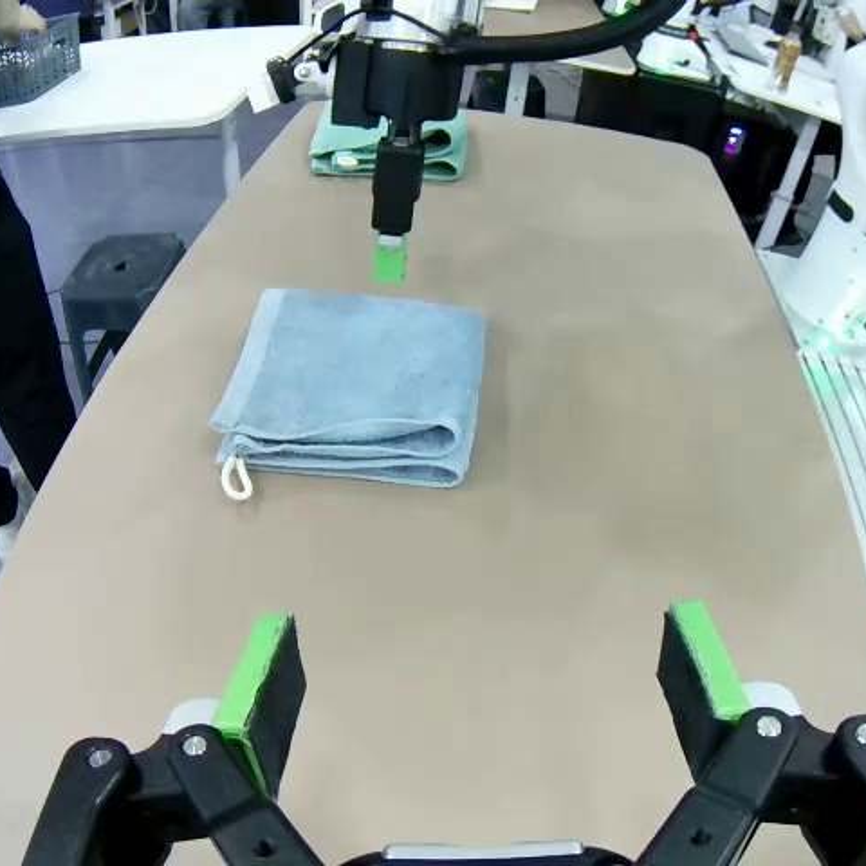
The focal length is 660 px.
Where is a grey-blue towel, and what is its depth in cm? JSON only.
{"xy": [358, 385], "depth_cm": 48.0}
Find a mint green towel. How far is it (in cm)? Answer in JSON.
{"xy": [358, 152], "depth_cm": 70.1}
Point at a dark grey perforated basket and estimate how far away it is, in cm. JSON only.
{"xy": [15, 64], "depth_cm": 85.3}
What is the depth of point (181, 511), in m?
0.399
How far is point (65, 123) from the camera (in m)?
0.832
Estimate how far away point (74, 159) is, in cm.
251.4
